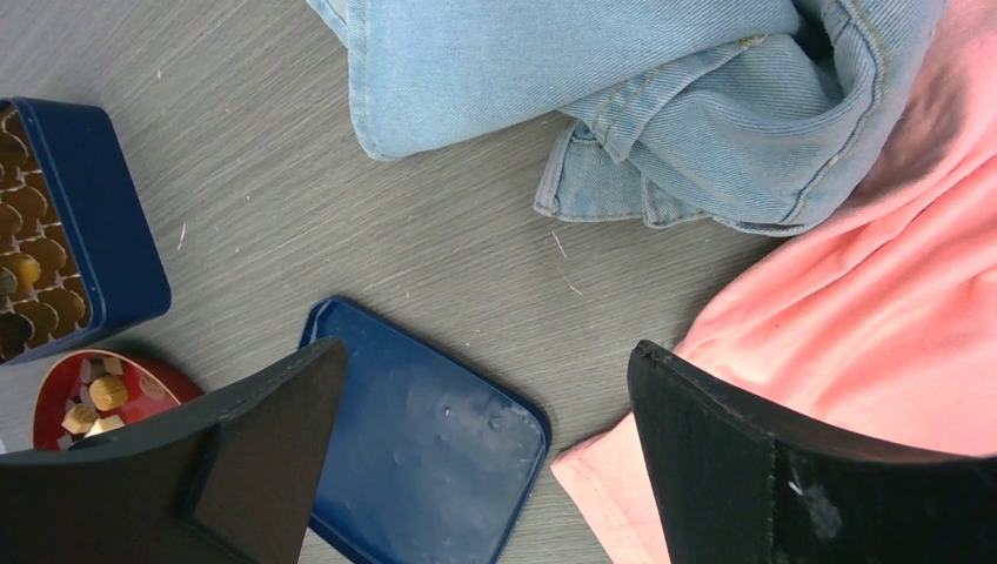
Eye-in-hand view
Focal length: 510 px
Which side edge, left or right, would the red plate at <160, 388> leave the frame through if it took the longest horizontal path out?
Right

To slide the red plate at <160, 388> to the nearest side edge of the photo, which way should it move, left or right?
Left

